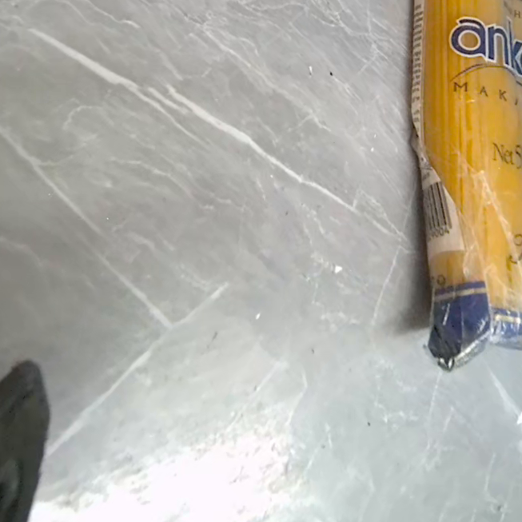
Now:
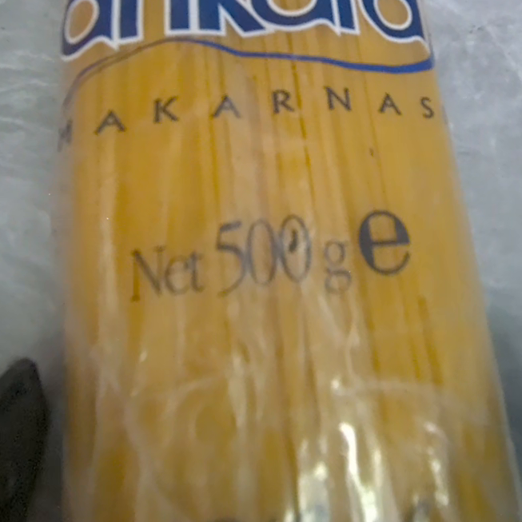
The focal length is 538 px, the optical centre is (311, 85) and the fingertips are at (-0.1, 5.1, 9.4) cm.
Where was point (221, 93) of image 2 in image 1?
[517, 96]
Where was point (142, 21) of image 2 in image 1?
[496, 55]
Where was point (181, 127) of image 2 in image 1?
[507, 104]
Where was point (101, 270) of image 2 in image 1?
[483, 146]
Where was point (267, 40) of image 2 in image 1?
out of view
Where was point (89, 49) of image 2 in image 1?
[476, 56]
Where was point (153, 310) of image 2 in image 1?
[499, 166]
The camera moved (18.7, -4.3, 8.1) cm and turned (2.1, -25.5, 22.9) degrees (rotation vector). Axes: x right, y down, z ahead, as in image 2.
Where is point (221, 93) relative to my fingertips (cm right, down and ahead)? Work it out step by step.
In image 1: (517, 96)
Lens distortion: small
Without the rotation = (517, 96) rotated by (-2.1, 25.5, -22.9) degrees = (854, -45)
Disparity in x = 854 − 221 = 633 px
Pixels from centre = 854 − 311 = 543 px
Depth = (focal length × move right − pixels from centre × move ahead) / disparity = (538 × 18.7 − 543 × 8.1) / 633 = (10060.6 − 4398.3) / 633 = 5662.3 / 633 = 8.9 cm
Right of the camera = (x − centre x) × depth / focal length = (221 − 311) × 8.9 / 538 = -1.5 cm
Down from the camera = (y − centre y) × depth / focal length = (93 − 85) × 8.9 / 538 = 0.1 cm
From the fingertips = (right, down, depth) − fingertips = (-1.5, 0.1, 8.9) − (-0.1, 5.1, 9.4) = (-1.4, -5.0, -0.5) cm
Would the fingertips close on that exact spot? no
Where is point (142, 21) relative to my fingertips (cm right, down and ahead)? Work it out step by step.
In image 1: (496, 55)
Lens distortion: small
Without the rotation = (496, 55) rotated by (-2.1, 25.5, -22.9) degrees = (794, -80)
Disparity in x = 794 − 142 = 652 px
Pixels from centre = 794 − 311 = 483 px
Depth = (focal length × move right − pixels from centre × move ahead) / disparity = (538 × 18.7 − 483 × 8.1) / 652 = (10060.6 − 3912.3) / 652 = 6148.3 / 652 = 9.4 cm
Right of the camera = (x − centre x) × depth / focal length = (142 − 311) × 9.4 / 538 = -3.0 cm
Down from the camera = (y − centre y) × depth / focal length = (21 − 85) × 9.4 / 538 = -1.1 cm
From the fingertips = (right, down, depth) − fingertips = (-3.0, -1.1, 9.4) − (-0.1, 5.1, 9.4) = (-2.9, -6.2, 0.0) cm
Would the fingertips close on that exact spot? no
